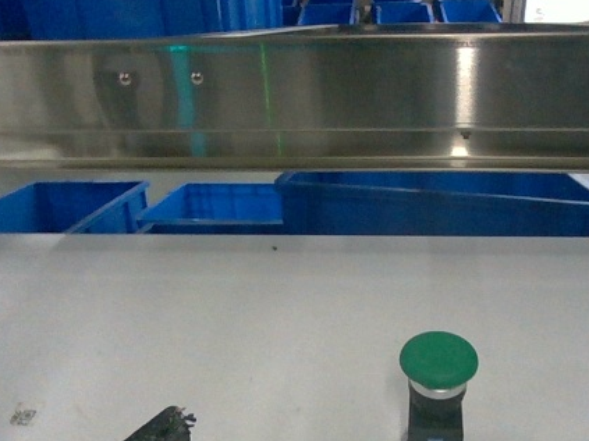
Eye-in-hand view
Can you see if the green button is left of the fingertips?
No.
What's the z-distance of the green button from the camera, in metres? Tell me briefly.
Measured from the camera, the green button is 0.277 m away.
